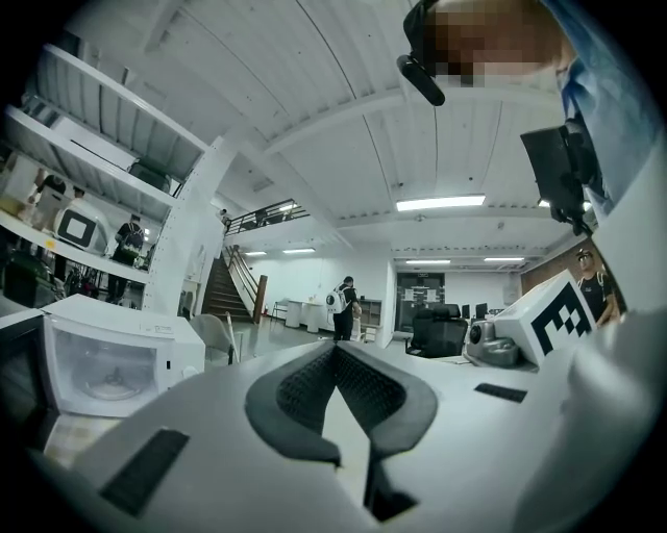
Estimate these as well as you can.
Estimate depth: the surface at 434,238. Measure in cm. about 338.3 cm
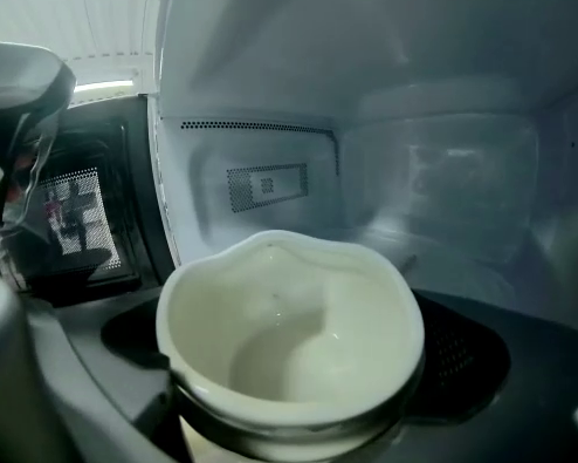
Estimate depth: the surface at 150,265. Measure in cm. about 16.1 cm
